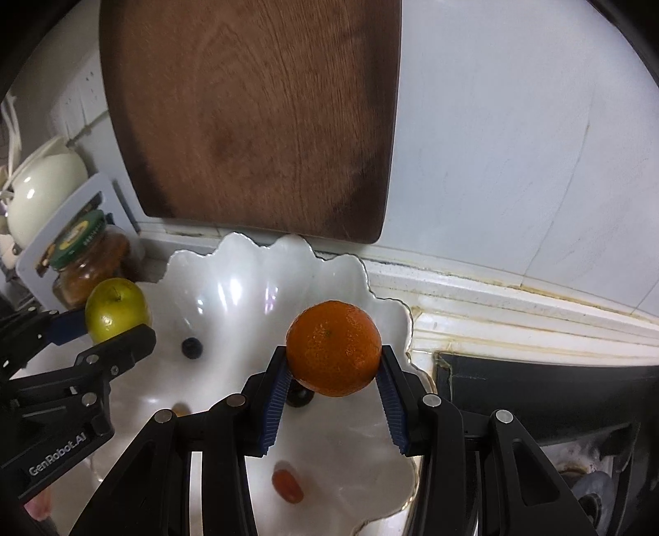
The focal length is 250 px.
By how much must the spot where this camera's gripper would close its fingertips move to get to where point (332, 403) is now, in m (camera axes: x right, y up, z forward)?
(-0.002, -0.059, 0.059)

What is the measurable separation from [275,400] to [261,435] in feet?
0.060

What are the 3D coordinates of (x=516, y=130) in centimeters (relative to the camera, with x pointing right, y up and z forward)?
(12.3, 10.3, 11.3)

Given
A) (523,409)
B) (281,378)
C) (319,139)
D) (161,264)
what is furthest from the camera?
(161,264)

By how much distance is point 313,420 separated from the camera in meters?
0.181

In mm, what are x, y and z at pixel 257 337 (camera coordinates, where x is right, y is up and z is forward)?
(-72, -51, 232)

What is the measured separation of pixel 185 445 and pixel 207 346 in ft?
0.586

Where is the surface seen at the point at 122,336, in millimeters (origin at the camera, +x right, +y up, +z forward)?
(-106, -27, 93)

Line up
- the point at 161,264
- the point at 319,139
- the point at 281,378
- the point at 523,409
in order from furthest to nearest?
the point at 161,264 → the point at 523,409 → the point at 319,139 → the point at 281,378

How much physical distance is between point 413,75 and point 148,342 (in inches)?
8.64

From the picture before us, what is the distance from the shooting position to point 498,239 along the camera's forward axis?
0.185 meters

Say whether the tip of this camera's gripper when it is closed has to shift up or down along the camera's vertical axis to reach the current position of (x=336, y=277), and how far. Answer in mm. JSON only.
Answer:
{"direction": "up", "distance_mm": 42}

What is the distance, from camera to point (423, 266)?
9.20 inches

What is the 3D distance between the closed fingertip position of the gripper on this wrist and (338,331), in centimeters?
3.2

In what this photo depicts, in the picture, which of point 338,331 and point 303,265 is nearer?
point 338,331

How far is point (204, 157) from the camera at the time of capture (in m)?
0.160

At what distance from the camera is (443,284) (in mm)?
226

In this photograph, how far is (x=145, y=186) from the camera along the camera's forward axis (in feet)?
0.644

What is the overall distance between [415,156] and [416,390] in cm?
15.1

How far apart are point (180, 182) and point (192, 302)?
0.387 feet

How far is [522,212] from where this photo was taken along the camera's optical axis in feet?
0.518

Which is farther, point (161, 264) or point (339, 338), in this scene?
point (161, 264)

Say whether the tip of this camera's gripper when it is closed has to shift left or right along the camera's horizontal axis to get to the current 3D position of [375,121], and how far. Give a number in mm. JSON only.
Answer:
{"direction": "right", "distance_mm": 22}

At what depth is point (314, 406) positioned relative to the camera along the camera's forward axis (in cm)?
18.8

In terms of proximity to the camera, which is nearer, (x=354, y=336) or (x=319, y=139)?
(x=354, y=336)

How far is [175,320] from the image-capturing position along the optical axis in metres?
0.220

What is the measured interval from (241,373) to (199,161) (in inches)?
7.28
